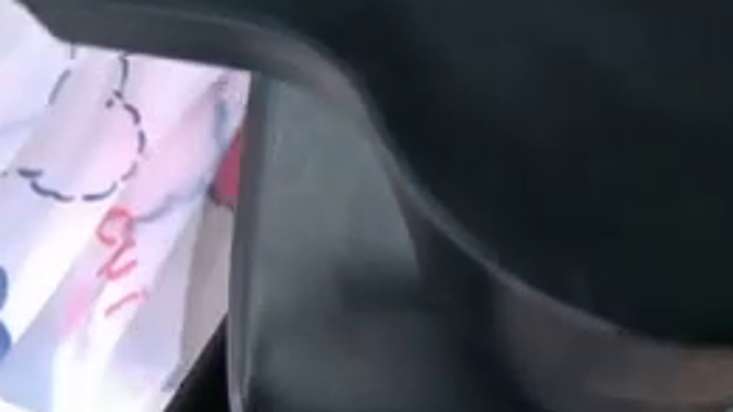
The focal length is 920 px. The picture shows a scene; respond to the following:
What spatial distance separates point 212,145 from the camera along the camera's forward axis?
280mm

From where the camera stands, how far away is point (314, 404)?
73 mm

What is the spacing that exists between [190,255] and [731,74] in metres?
0.245

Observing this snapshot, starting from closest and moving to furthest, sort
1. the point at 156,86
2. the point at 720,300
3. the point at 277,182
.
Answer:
the point at 720,300 < the point at 277,182 < the point at 156,86

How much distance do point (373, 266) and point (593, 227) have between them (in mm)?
32

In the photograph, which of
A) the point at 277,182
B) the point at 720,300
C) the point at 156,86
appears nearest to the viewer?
the point at 720,300

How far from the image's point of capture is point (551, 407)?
0.069 m

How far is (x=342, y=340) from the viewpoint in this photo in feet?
0.244

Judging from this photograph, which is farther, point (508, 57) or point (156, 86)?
point (156, 86)

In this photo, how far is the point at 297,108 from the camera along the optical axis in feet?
0.262

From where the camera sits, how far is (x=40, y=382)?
0.258m

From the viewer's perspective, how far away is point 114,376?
0.867ft

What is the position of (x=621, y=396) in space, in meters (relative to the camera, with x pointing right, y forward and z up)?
(0.017, 0.058, -0.012)

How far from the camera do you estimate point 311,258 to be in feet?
0.251

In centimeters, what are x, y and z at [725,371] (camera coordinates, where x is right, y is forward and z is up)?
(2.1, 5.0, -0.9)

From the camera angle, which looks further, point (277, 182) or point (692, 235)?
point (277, 182)

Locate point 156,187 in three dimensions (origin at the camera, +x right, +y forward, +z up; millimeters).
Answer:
(-57, 269, 5)

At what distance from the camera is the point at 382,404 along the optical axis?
0.073 meters

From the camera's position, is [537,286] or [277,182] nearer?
[537,286]
